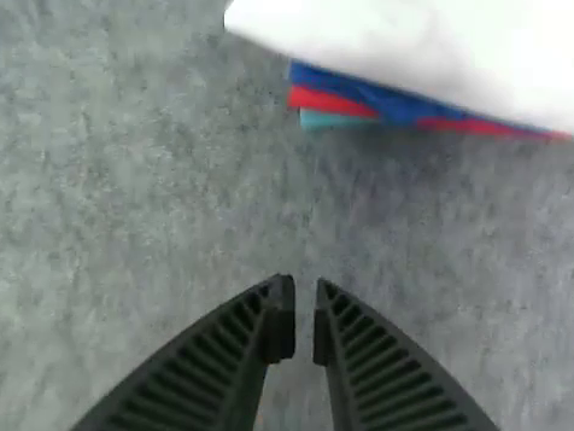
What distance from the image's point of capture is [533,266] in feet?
0.734

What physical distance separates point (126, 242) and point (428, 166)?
0.131 metres

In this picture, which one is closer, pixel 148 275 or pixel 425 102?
pixel 425 102

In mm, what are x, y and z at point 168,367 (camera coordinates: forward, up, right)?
(101, -27, -21)

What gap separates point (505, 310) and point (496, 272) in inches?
0.64

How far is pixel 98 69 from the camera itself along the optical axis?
238mm

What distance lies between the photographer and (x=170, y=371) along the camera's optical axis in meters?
0.101

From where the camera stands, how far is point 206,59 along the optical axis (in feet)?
0.777

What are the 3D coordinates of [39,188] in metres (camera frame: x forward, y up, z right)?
(0.234, 0.011, -0.102)

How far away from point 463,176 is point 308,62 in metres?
0.090

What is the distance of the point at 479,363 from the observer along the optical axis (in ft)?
0.722

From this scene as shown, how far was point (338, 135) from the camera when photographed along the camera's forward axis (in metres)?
0.232

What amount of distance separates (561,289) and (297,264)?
112 millimetres

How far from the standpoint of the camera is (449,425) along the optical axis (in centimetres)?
8.6

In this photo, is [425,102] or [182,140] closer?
[425,102]

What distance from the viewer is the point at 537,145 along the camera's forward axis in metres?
0.229

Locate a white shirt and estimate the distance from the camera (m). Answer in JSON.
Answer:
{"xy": [478, 11], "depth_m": 0.161}

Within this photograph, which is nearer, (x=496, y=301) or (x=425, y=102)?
(x=425, y=102)
